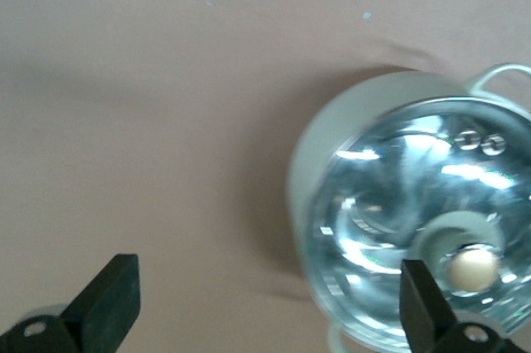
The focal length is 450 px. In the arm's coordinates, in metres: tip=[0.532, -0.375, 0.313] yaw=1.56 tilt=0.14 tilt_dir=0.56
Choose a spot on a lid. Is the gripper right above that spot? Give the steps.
Lid: pixel (499, 189)
Going straight down, the gripper lands at: (265, 111)
Gap right in the image ≈ 0.209 m
Gap up in the image ≈ -0.059 m
Image right, in the arm's axes = (cos(yaw), sin(yaw)) = (cos(1.56), sin(1.56)) = (0.011, 1.000)
Image up, in the arm's axes = (-sin(yaw), cos(yaw)) = (-1.000, 0.011)
Move = gap right × image right + gap up × image up = 0.209 × (0.011, 1.000) + (-0.059) × (-1.000, 0.011) = (0.061, 0.208) m
New position = tip + move = (0.532, -0.375) + (0.061, 0.208) = (0.593, -0.167) m
Length of the move = √(0.061² + 0.208²) = 0.217 m
Lined up (within 0.02 m)? 0.217 ≥ 0.02, so no
